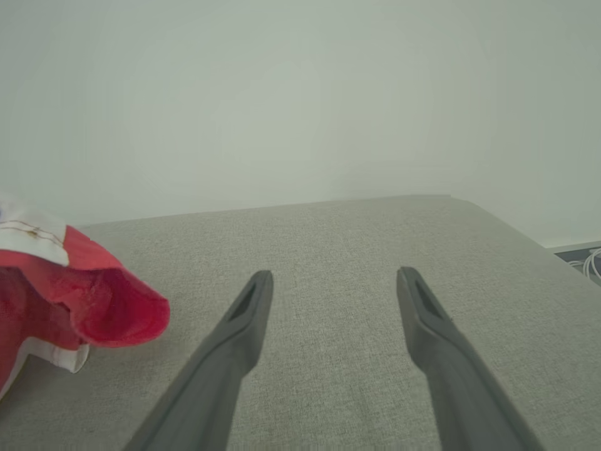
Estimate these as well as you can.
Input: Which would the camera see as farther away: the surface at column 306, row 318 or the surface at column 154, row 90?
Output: the surface at column 154, row 90
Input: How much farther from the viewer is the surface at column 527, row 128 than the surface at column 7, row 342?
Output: 44.6 cm
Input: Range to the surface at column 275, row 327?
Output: 24.7 cm
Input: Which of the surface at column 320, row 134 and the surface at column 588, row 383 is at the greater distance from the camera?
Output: the surface at column 320, row 134
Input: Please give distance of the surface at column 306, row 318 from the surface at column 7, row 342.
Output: 19.0 cm
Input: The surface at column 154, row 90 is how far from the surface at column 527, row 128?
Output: 74.0 cm
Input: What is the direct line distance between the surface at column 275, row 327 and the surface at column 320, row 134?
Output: 45.2 cm
